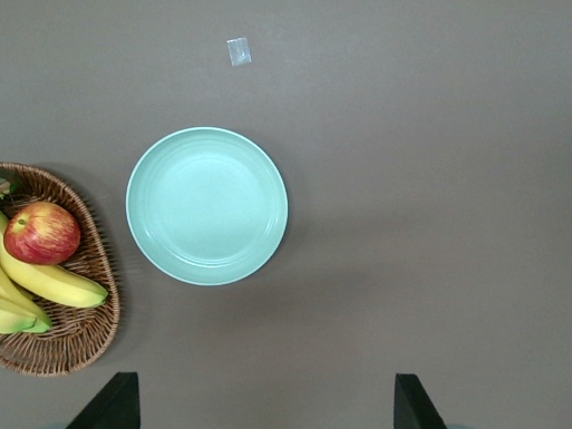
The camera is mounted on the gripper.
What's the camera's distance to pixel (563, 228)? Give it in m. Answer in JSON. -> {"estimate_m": 0.560}
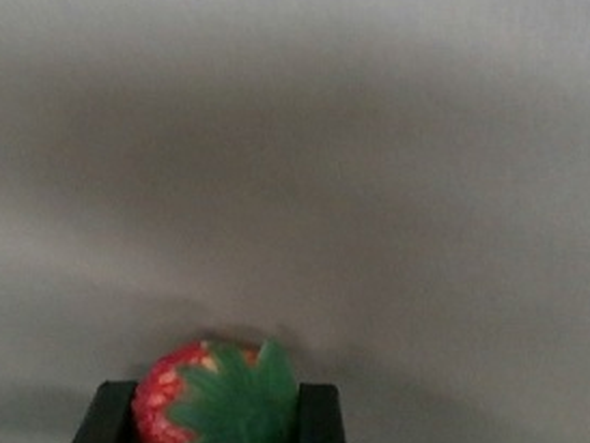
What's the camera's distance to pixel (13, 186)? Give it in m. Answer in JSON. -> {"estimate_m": 0.150}
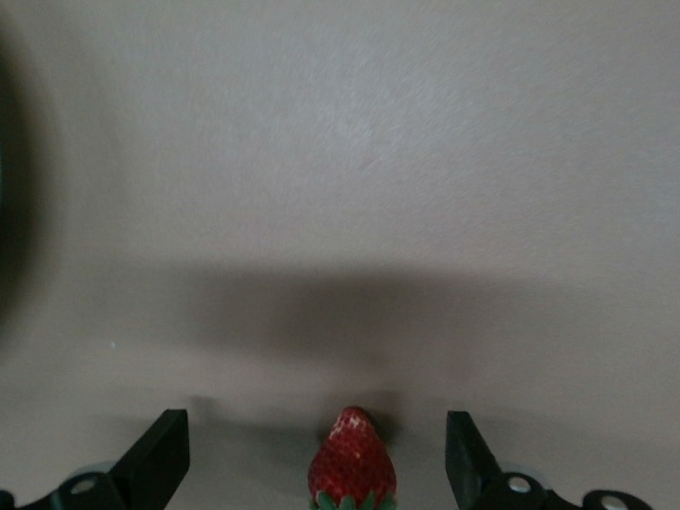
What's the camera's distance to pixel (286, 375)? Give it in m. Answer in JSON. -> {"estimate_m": 0.157}
